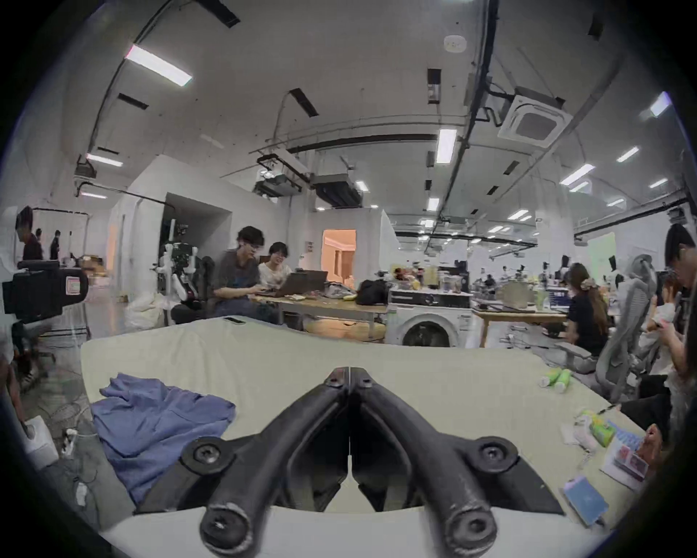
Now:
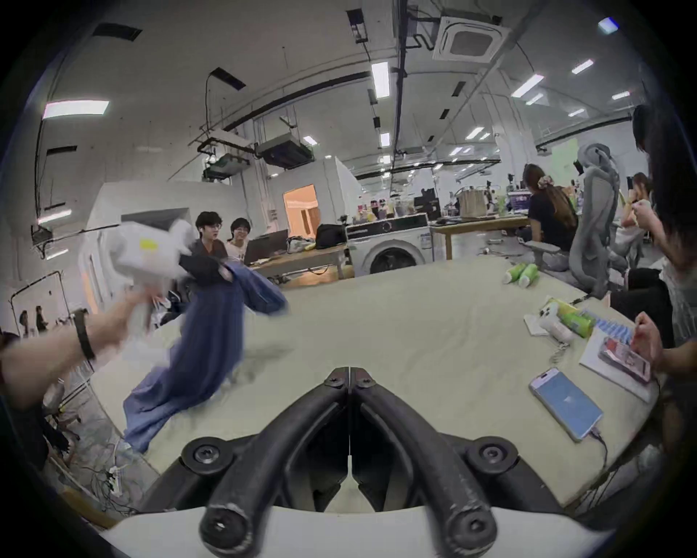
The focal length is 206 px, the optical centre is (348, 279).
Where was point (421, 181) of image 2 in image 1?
[455, 251]
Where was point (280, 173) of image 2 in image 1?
[326, 209]
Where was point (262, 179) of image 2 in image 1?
[308, 209]
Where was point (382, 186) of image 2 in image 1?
[416, 247]
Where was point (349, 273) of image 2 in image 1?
[378, 333]
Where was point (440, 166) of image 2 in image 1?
[478, 240]
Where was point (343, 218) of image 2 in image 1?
[381, 274]
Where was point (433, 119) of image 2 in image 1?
[481, 193]
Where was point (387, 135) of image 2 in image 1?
[436, 200]
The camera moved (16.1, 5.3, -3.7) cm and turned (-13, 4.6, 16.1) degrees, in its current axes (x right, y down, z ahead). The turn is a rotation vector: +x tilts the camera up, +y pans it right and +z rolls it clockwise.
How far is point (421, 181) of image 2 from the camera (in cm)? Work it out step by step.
Same point in image 1: (455, 251)
Lens distortion: too large to triangulate
Estimated depth ≈ 756.8 cm
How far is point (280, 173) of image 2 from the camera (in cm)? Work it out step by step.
Same point in image 1: (326, 209)
Lens distortion: too large to triangulate
Estimated depth ≈ 589.9 cm
